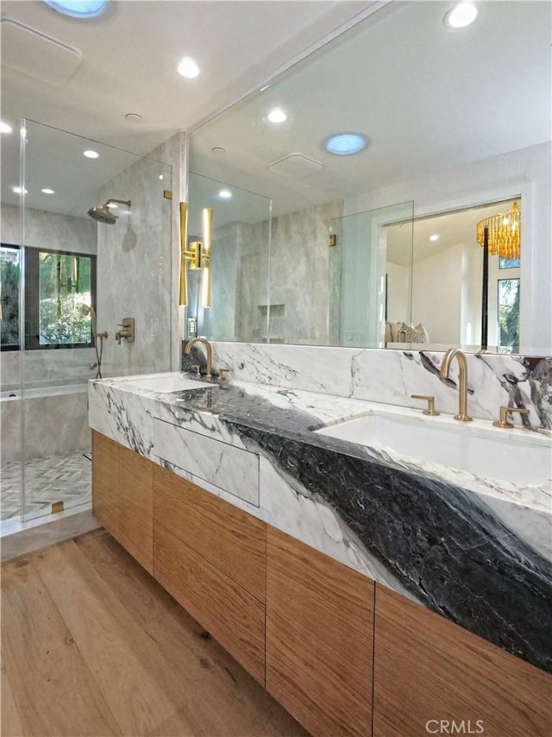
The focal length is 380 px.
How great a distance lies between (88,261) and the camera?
285cm

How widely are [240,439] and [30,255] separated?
236 cm

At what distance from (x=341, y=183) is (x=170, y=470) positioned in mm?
1300

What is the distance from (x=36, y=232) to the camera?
257cm

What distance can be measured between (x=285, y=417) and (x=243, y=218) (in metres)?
1.34

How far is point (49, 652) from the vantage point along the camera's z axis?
4.29 ft

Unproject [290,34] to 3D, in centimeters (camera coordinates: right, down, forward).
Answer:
(6, -133, 152)

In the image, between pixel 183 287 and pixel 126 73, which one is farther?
pixel 183 287

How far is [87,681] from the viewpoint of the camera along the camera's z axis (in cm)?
120

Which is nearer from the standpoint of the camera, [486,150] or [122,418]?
[486,150]

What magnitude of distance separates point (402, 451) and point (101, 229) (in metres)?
2.71

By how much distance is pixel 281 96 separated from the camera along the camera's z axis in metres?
1.74

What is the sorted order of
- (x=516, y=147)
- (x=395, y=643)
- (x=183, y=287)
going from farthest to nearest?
(x=183, y=287) → (x=516, y=147) → (x=395, y=643)

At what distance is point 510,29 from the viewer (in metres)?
1.11

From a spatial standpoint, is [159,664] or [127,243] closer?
[159,664]

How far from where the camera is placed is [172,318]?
2424 millimetres

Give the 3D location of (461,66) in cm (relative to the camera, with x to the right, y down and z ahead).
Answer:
(58, -95, 120)

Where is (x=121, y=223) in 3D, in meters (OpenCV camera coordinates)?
(-1.11, -1.04, 2.75)

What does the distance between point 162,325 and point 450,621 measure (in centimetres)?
222

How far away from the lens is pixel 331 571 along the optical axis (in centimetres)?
84

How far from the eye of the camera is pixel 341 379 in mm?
1473

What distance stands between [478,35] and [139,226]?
2141mm

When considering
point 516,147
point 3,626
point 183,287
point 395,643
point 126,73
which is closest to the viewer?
point 395,643
